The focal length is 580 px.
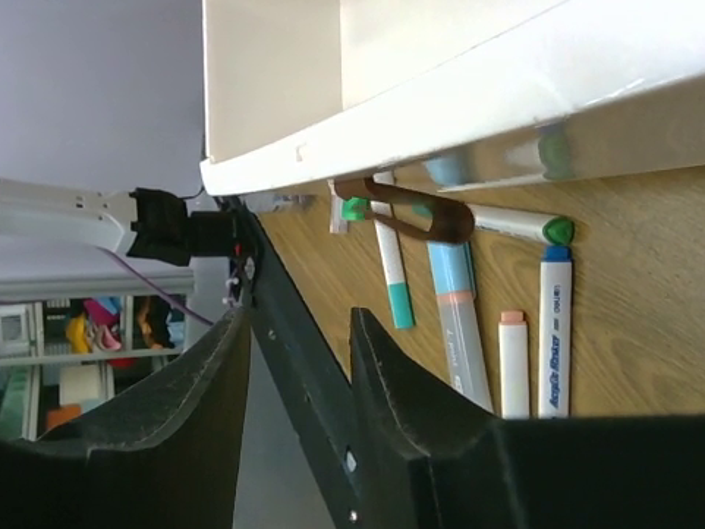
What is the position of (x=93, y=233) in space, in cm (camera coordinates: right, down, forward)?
(-30.7, -3.6, 66.3)

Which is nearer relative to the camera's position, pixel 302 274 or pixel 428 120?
pixel 428 120

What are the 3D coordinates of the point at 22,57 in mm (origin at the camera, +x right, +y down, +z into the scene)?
(-488, -305, 810)

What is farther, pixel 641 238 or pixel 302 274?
pixel 302 274

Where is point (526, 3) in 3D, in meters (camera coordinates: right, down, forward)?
(0.050, -0.074, 0.164)

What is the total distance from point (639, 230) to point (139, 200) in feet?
1.98

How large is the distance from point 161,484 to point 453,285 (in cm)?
26.4

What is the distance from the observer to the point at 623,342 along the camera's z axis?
0.24m

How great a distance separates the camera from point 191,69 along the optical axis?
0.92 meters

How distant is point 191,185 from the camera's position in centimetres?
102.2

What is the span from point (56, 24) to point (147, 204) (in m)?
0.35

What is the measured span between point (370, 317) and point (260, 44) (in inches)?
6.70

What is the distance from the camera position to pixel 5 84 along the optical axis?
2.684ft

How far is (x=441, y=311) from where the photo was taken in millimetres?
327

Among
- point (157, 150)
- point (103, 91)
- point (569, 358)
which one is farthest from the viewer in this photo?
point (157, 150)

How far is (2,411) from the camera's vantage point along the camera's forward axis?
104.28 inches

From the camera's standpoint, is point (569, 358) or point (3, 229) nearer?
point (569, 358)

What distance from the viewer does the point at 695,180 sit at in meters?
0.21

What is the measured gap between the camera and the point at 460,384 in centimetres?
31.7

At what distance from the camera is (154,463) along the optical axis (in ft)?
0.21

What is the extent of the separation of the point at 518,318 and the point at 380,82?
0.441 ft

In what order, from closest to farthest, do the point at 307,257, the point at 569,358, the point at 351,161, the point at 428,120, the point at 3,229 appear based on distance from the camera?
the point at 428,120 → the point at 351,161 → the point at 569,358 → the point at 307,257 → the point at 3,229
